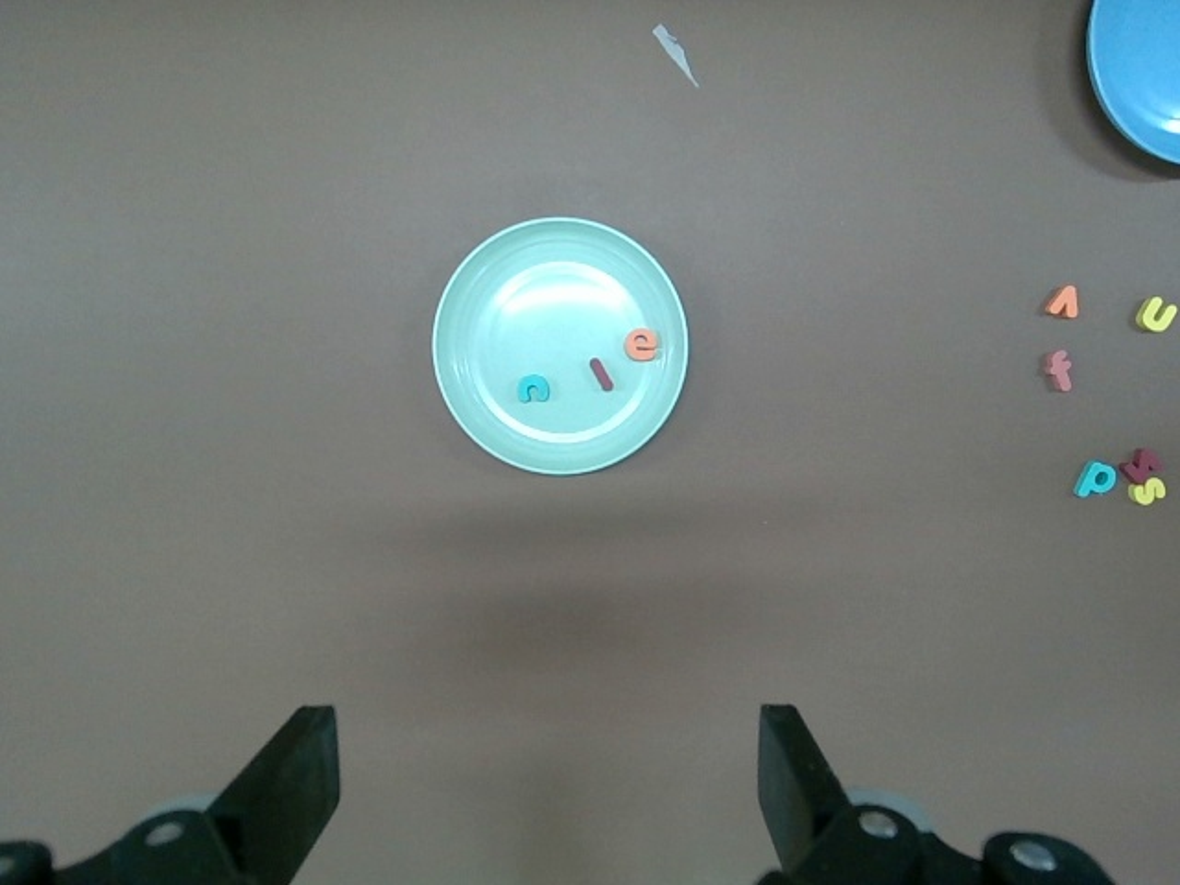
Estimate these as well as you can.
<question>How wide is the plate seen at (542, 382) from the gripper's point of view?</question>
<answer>197 mm</answer>
